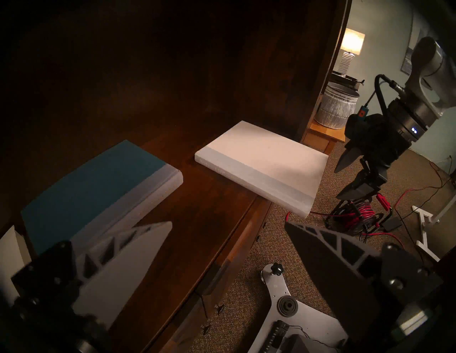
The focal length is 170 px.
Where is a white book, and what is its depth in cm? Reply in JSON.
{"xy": [271, 164], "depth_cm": 34.6}
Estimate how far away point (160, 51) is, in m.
0.312
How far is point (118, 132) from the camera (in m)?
0.320
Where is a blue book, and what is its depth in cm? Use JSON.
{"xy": [105, 196], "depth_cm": 24.2}
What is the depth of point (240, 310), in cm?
78.3
